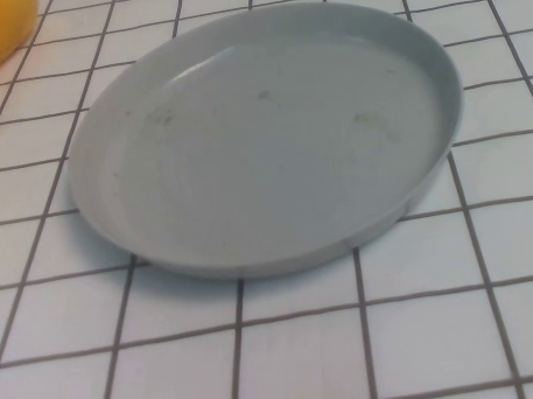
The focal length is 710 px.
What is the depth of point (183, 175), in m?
0.36
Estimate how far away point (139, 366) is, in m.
0.28
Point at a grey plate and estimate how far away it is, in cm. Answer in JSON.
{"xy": [272, 139], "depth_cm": 36.9}
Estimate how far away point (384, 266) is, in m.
0.30
